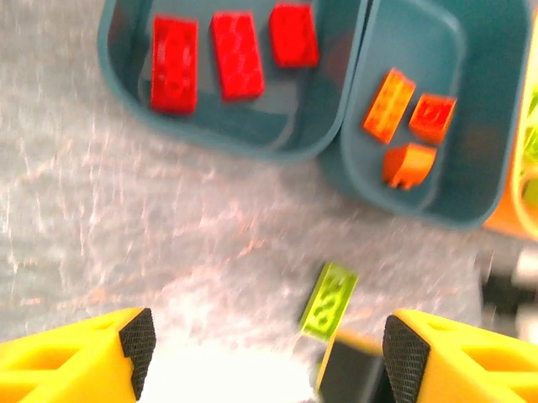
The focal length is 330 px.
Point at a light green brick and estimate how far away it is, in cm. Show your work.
Pixel: (328, 300)
Endpoints: (312, 337), (343, 267)
Span in the image = sqrt((343 - 312)^2 + (337 - 267)^2) = 77 px
Physical span ≈ 6.8 cm
Distance from the camera = focal length * physical span / span in the image = 330 * 6.8 / 77 = 29.1 cm
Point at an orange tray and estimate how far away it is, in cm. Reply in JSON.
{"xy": [517, 220], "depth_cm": 29.4}
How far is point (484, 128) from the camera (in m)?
0.31
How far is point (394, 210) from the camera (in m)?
0.25
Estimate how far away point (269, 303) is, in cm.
28.5
